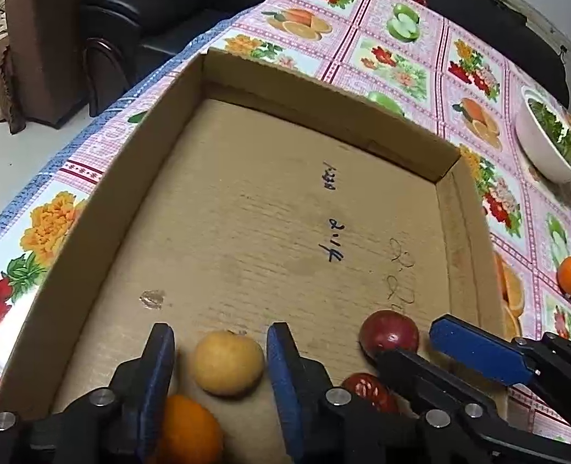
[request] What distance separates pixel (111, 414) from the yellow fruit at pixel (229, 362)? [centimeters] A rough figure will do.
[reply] 5 cm
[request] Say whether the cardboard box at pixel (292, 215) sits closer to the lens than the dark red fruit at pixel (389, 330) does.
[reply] nope
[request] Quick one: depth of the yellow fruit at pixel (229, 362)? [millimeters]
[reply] 114 mm
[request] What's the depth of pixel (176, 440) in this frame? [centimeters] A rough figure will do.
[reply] 8 cm
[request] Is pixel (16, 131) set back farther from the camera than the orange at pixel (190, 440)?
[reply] yep
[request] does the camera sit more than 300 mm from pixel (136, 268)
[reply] nope
